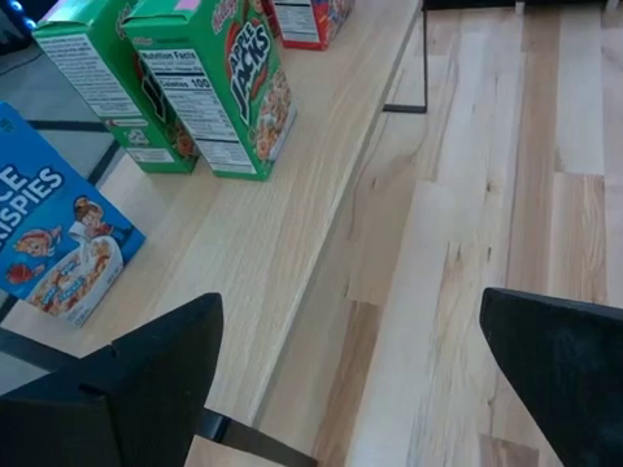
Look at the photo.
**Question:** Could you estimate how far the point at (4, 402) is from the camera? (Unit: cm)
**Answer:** The distance between the lens and the point at (4, 402) is 4.2cm.

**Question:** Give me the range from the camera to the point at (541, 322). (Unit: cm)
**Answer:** The estimated depth of the point at (541, 322) from the camera is 8.2cm.

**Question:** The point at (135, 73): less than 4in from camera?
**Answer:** no

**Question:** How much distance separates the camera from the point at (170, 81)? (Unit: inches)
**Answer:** The distance from the camera to the point at (170, 81) is 9.4in.

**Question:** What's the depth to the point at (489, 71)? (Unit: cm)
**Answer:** The distance from the camera to the point at (489, 71) is 52.5cm.

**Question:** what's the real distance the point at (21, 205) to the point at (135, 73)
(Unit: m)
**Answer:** The vector from the point at (21, 205) to the point at (135, 73) has a length of 0.103m.

